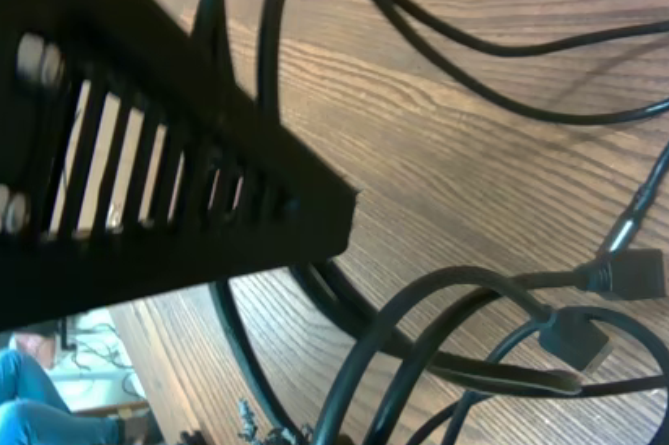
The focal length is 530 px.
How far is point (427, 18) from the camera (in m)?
0.346
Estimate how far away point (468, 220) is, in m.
0.306
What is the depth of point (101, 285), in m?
0.080
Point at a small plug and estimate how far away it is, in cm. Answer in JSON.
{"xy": [630, 275], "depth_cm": 21.8}
